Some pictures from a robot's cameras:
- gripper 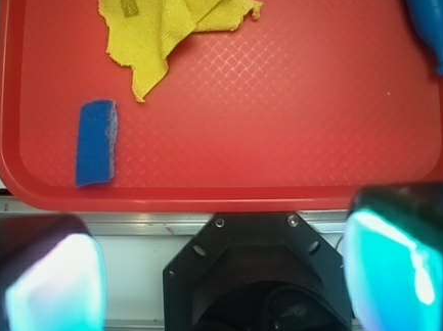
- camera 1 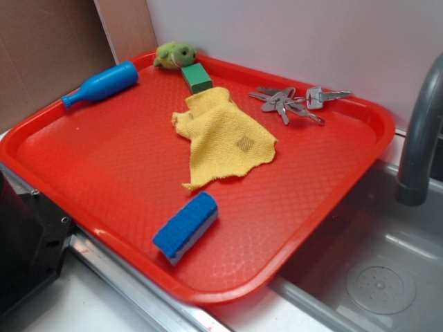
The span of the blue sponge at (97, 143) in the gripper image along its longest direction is 7.4 cm.
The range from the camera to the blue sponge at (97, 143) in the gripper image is 29.4 cm.
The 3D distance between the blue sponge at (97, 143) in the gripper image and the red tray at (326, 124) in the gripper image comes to 20.6 cm.
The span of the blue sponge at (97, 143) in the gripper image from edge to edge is 3.3 cm.
